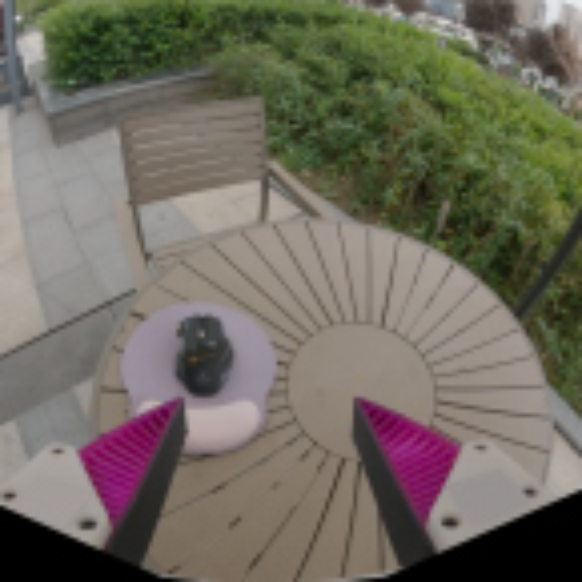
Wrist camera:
Prompt: Need the farther of the spot at pixel (x=291, y=126) and the spot at pixel (x=98, y=238) from the camera. Return JSON.
Response: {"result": "spot at pixel (x=291, y=126)"}

Prompt: Guess how far the spot at pixel (x=146, y=14) is from the lens. Measure in mm. Return JSON.
Response: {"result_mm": 2234}

Prompt: Please determine whether the spot at pixel (x=134, y=391) is closer to the camera than the spot at pixel (x=250, y=499). Return JSON.
Response: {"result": false}

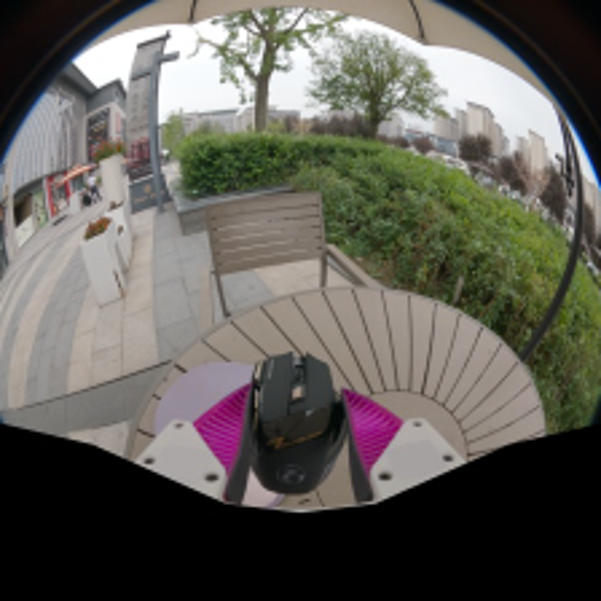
Prompt: Need the farther of the spot at pixel (x=285, y=315) and the spot at pixel (x=122, y=328) from the camera. Return JSON.
Response: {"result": "spot at pixel (x=122, y=328)"}

Prompt: Guess how far the spot at pixel (x=210, y=390) is from the lens. Measure in mm. Return JSON.
Response: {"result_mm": 332}

Prompt: Please determine whether the spot at pixel (x=272, y=124) is closer to the camera than the spot at pixel (x=446, y=288). Return JSON.
Response: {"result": false}

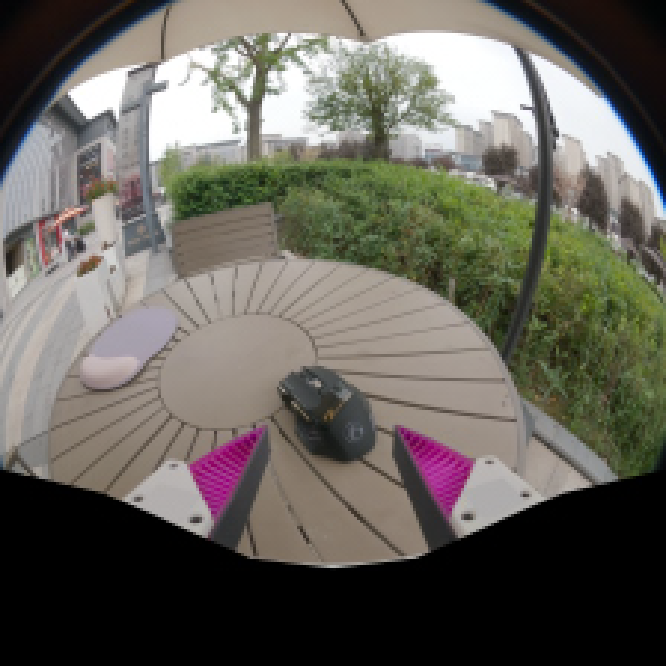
Prompt: Need the farther of the spot at pixel (x=301, y=530) and the spot at pixel (x=138, y=236) from the camera. Return JSON.
Response: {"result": "spot at pixel (x=138, y=236)"}

Prompt: Guess how far the spot at pixel (x=191, y=432) is from the lens. Measure in mm. Return JSON.
Response: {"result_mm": 255}

Prompt: Please determine whether the spot at pixel (x=340, y=402) is closer to the camera than the spot at pixel (x=263, y=185). Return JSON.
Response: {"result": true}

